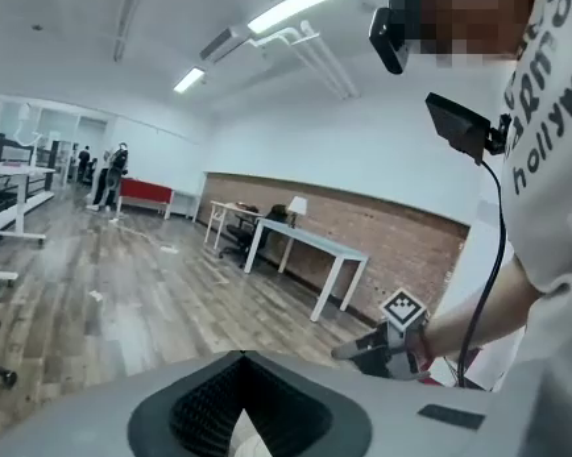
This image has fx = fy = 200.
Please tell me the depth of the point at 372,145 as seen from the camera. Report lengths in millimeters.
2465 millimeters
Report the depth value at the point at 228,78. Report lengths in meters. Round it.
3.19 meters
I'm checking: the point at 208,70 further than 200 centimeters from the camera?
Yep
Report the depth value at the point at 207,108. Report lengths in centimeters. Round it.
479 centimeters
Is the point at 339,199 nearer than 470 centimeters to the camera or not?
Yep
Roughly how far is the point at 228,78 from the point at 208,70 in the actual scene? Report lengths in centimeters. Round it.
38 centimeters
